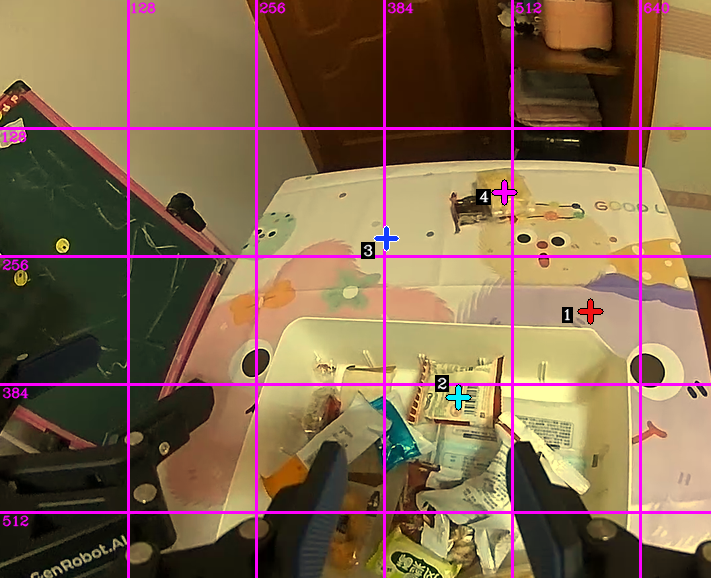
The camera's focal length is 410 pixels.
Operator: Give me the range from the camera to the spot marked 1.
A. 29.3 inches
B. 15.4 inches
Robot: B.
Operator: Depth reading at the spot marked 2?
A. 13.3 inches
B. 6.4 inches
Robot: A.
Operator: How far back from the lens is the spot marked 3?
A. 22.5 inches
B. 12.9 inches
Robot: A.
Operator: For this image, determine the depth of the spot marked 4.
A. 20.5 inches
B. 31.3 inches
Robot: A.
